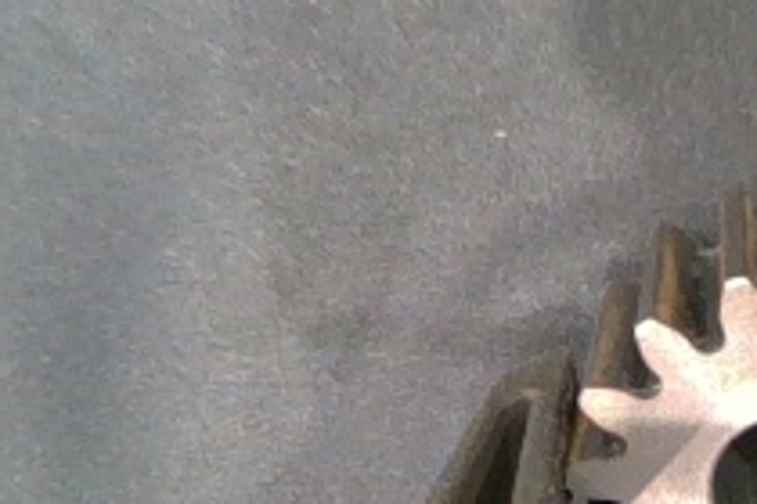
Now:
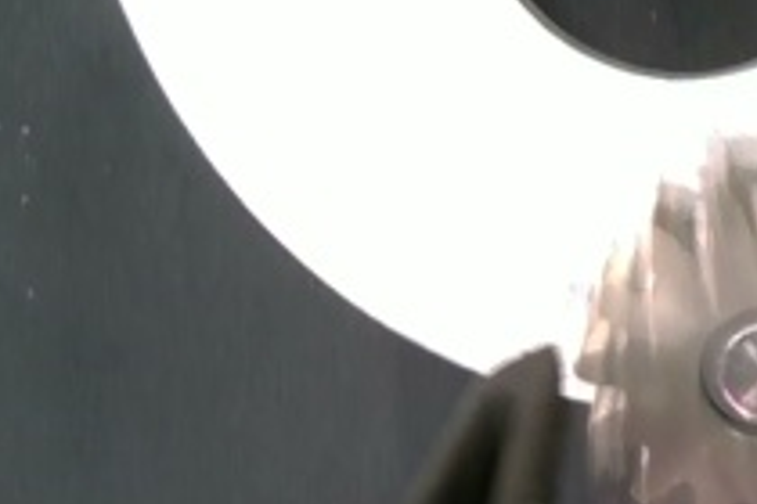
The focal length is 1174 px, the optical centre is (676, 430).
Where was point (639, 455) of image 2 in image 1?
moved
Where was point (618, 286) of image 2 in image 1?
moved
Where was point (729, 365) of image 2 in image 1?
moved
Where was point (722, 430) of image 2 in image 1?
moved
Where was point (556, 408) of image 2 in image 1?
on the gripper
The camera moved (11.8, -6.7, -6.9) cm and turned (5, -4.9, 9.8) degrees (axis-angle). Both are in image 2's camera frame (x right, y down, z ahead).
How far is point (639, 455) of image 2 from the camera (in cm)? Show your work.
Same point in image 1: it moved, so can't triangulate
Depth by eye ~ 11.5 cm
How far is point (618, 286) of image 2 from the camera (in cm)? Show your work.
Same point in image 1: it moved, so can't triangulate
Depth by eye ~ 12.1 cm
